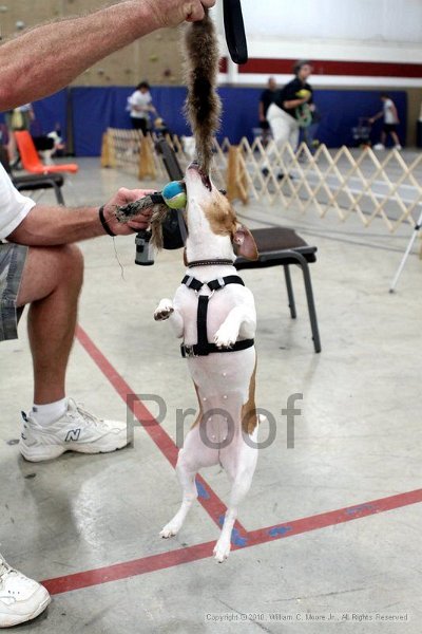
Q1. What is the depth value of the dog's black harness @ (x=203, y=317)? Round it.
A1. about 1.7 meters

Q2. Could you check if the point at (x=199, y=13) is closer to the camera than 2 meters?
A2. yes

Q3. distance camera the folding chair with black seat @ (x=268, y=248)
Round it.
A3. about 2.9 meters

Q4. Hey, which is nearer the camera, the white sneaker @ (x=71, y=434) or the point at (x=6, y=88)?
A4. the point at (x=6, y=88)

Q5. Depth of the point at (x=101, y=220) minus depth of the point at (x=214, y=396)? Round it.
A5. about 0.3 meters

Q6. Distance from the white sneaker @ (x=71, y=434) to the dog's black harness @ (x=203, y=317)? Round it.
A6. about 0.8 meters

Q7. The point at (x=199, y=13) from the folding chair with black seat @ (x=268, y=248), distance? Round it.
A7. about 1.3 meters

